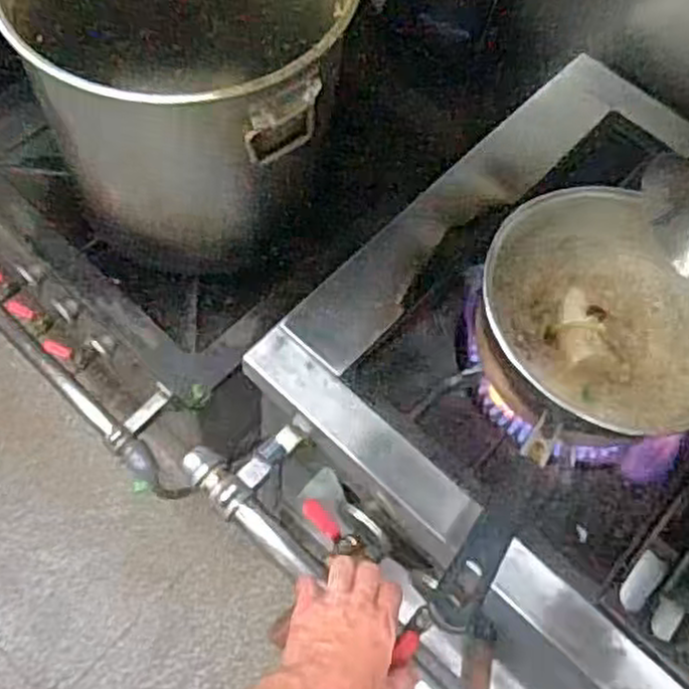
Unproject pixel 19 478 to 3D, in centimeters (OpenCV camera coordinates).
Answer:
(-60.3, 24.7, 142.0)

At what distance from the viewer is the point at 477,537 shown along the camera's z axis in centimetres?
69.5

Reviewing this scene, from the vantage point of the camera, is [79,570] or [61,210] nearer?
[61,210]

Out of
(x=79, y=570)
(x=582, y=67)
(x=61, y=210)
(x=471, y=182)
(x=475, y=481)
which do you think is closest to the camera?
(x=475, y=481)

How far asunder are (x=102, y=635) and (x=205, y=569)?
0.659 ft

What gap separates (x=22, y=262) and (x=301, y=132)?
1.814 ft

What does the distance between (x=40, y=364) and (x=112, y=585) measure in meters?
0.46

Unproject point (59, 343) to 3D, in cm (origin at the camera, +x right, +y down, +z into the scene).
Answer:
(-44.4, -0.2, 118.2)

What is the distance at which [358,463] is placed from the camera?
27.54 inches

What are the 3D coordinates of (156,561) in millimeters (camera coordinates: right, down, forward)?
(-337, 388, 1384)

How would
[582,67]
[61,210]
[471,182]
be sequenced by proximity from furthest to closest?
[61,210] > [582,67] > [471,182]

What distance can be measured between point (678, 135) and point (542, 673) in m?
0.60

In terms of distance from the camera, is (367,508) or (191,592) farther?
(191,592)

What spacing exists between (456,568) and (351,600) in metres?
0.11

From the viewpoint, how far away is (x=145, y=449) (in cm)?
113.8

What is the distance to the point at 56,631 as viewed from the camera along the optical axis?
1.32 meters

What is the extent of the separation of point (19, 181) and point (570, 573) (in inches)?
36.97

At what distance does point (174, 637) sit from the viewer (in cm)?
133.7

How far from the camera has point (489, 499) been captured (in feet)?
2.30

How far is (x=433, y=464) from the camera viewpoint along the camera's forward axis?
712 millimetres

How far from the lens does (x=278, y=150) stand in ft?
2.92

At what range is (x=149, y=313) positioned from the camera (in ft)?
3.68
